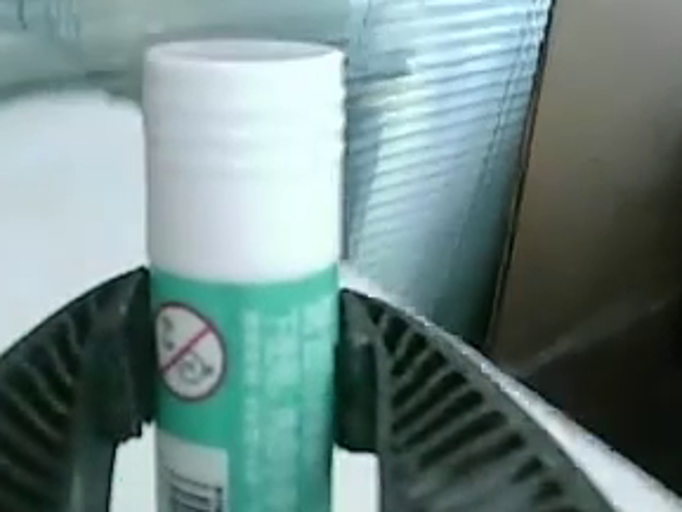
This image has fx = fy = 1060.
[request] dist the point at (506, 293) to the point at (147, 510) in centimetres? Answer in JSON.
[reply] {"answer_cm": 87.1}
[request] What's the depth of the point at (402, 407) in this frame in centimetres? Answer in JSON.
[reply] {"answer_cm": 11.5}
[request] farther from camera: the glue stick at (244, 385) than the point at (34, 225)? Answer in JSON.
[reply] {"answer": false}
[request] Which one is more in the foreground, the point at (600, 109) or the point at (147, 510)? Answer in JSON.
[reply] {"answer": "point at (147, 510)"}
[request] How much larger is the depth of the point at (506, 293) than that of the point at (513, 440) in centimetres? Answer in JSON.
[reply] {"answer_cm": 120.2}
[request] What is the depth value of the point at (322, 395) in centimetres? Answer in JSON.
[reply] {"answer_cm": 13.3}
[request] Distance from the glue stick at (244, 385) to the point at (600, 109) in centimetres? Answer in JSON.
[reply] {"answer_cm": 120.4}
